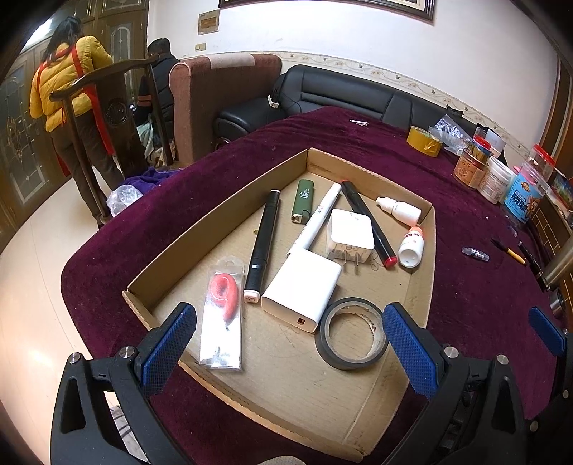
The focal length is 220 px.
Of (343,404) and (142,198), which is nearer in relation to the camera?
(343,404)

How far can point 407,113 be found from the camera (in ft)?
3.631

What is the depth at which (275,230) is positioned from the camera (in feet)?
0.765

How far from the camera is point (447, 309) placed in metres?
0.185

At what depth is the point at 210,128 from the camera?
3.974 feet

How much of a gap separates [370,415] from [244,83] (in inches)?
65.10

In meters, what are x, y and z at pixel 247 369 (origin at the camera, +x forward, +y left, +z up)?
(0.139, 0.029, -0.094)

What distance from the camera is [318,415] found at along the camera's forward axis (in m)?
0.119

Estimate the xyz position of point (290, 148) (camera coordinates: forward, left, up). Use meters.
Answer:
(0.371, -0.005, 0.167)

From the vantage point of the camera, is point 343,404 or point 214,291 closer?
point 343,404

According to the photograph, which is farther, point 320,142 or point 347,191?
point 320,142

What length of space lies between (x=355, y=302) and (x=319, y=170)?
0.215 metres

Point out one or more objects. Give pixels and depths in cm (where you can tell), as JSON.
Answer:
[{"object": "wooden chair", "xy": [107, 107]}, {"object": "white charger", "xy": [351, 236], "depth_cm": 20.6}, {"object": "green lighter", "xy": [303, 202], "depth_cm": 25.1}, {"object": "white power bank", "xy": [301, 290], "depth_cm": 15.9}, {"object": "brown armchair", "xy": [222, 100], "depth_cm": 114.3}, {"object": "black sofa", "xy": [340, 97], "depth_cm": 124.4}]

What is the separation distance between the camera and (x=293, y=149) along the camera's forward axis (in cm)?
37.0

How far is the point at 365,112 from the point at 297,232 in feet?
4.649

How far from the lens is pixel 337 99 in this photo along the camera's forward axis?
1.262m

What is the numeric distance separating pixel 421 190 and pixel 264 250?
32.0 cm

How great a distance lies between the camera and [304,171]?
12.62 inches
